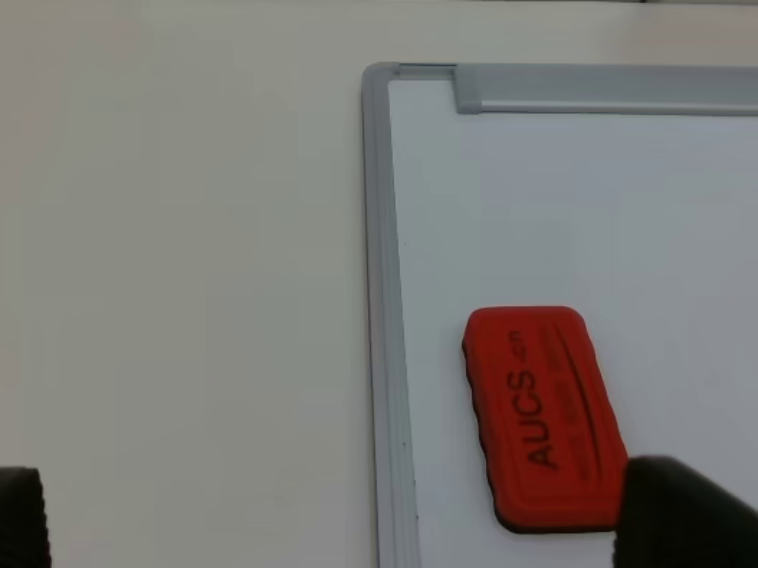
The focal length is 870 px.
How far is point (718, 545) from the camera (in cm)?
9.5
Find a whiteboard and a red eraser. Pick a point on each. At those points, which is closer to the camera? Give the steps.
Whiteboard: at (619, 219), depth: about 49.7 cm
Red eraser: at (554, 452), depth: about 37.0 cm
Depths: 37.0 < 49.7
Answer: red eraser
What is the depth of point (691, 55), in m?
0.605
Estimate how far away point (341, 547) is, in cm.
36.8
